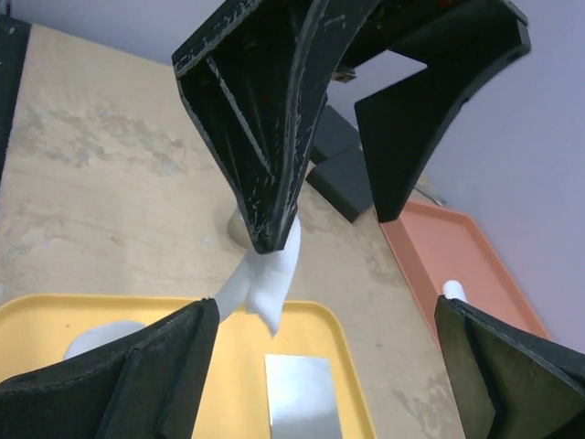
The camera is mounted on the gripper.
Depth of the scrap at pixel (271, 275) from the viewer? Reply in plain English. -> I'd say 18.0 cm.
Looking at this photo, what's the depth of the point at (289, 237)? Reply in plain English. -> It's about 17.9 cm away.
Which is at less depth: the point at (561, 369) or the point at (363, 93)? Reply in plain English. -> The nearer one is the point at (561, 369).
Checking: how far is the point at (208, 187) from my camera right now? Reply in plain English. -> It's roughly 50.2 cm from the lens.
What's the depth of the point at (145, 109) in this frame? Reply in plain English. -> Somewhere near 54.3 cm.
